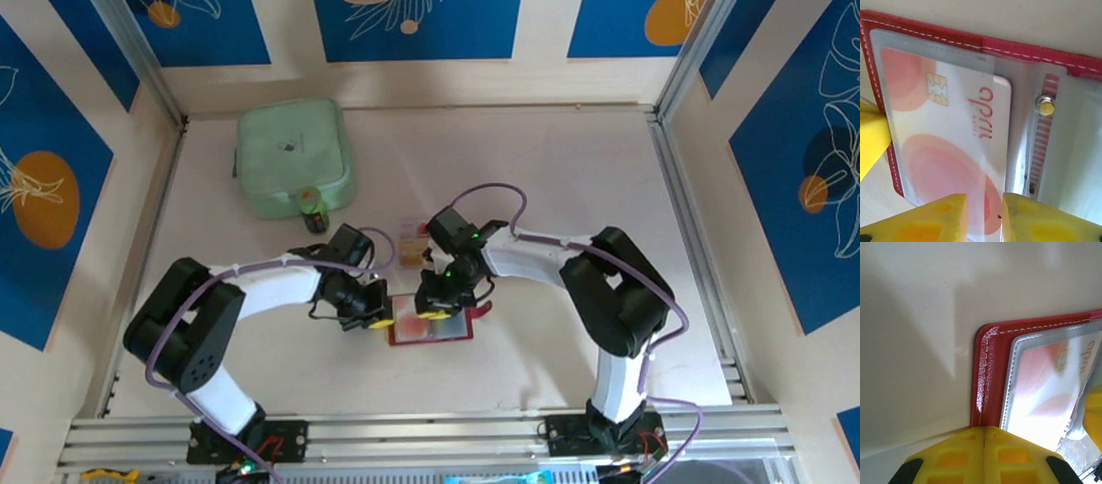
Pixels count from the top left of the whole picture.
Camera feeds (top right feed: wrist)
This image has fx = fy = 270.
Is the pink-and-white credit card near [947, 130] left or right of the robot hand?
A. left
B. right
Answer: A
